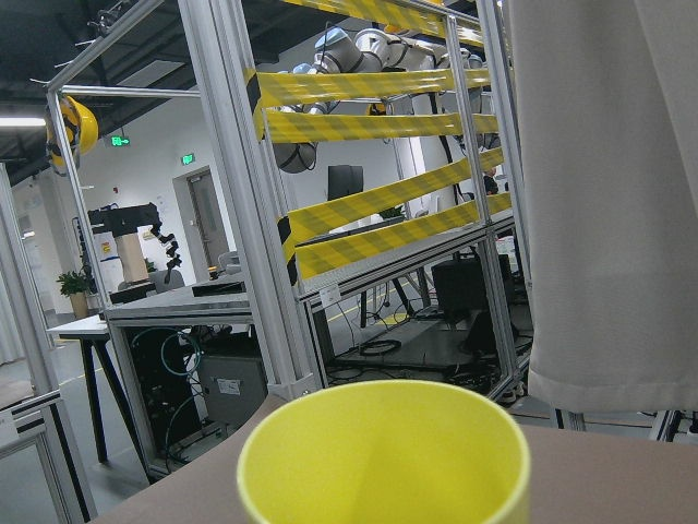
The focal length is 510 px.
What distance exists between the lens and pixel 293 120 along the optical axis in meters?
1.423

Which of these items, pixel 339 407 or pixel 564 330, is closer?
pixel 339 407

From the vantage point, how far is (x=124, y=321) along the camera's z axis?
2.052m

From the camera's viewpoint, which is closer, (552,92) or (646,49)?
(646,49)

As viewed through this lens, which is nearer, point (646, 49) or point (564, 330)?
point (646, 49)

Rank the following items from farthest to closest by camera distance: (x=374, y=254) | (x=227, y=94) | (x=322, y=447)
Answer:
(x=374, y=254), (x=227, y=94), (x=322, y=447)

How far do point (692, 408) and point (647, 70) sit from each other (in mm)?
536

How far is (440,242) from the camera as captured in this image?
6.379ft

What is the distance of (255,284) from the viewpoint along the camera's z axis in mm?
463

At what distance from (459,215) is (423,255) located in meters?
0.426

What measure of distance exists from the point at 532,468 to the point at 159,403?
2.239 meters

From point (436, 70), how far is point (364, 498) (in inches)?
84.10

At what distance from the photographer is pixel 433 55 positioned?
7.134 ft

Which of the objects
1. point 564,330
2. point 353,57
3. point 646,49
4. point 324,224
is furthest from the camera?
point 353,57

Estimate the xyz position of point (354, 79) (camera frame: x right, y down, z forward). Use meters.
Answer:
(0.020, -0.603, 1.651)

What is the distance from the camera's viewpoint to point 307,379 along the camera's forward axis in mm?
476

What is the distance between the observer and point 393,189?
5.870 feet

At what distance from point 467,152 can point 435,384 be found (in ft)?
7.252

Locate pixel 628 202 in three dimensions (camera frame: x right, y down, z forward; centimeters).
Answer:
(45.1, -9.9, 81.5)

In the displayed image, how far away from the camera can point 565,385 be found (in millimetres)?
902

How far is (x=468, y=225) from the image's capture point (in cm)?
223.2

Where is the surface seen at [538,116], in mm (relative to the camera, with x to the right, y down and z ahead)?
(317, -248, 848)

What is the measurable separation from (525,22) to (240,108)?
0.599 metres
